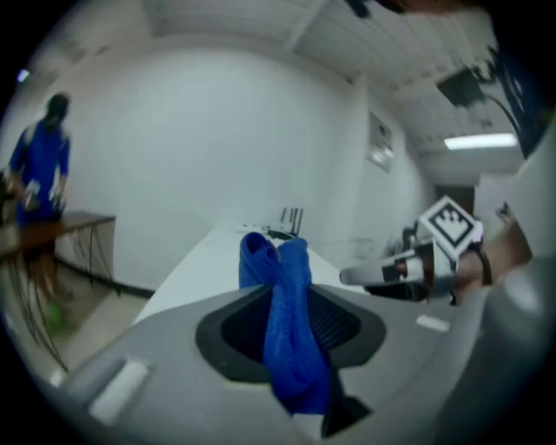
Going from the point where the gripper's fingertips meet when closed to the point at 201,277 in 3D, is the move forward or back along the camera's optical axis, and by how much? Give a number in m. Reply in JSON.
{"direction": "forward", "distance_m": 0.207}

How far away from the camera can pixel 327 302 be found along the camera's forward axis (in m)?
0.08

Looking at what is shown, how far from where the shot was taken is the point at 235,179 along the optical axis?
3.008 feet

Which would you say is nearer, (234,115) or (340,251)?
(234,115)

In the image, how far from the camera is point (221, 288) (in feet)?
0.96

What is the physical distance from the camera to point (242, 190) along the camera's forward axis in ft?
3.11

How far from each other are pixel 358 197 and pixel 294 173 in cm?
59.4

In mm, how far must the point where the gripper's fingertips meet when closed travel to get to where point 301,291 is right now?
14

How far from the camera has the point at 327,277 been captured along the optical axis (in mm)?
428

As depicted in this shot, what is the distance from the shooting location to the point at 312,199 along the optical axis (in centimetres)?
113.1

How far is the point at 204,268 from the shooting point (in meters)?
0.37

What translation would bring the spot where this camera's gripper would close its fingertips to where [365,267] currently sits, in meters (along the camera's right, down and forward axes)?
(0.092, 0.003, 0.027)

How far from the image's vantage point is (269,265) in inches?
4.27

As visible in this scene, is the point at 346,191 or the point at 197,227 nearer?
the point at 197,227

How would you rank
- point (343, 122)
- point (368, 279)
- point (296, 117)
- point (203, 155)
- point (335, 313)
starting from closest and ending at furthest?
point (335, 313), point (368, 279), point (203, 155), point (296, 117), point (343, 122)

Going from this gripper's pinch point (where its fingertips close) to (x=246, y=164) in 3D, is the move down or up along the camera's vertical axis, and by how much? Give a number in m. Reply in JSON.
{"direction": "up", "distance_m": 0.476}

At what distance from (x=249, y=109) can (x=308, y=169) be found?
0.70 meters

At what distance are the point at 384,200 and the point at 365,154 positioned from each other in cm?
53.5

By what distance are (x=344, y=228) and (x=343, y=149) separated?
77.8cm

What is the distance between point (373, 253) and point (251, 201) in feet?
4.44

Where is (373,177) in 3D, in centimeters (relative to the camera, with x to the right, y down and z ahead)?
(87.6, -41.0, 105.9)

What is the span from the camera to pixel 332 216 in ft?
4.01

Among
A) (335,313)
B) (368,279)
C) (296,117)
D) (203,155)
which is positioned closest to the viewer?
(335,313)

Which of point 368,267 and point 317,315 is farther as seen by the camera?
point 368,267

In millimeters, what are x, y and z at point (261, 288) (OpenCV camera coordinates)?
(-16, 54, 96)

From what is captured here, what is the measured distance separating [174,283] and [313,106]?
151.3 cm

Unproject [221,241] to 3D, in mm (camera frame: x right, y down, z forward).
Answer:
(-307, 105, 635)
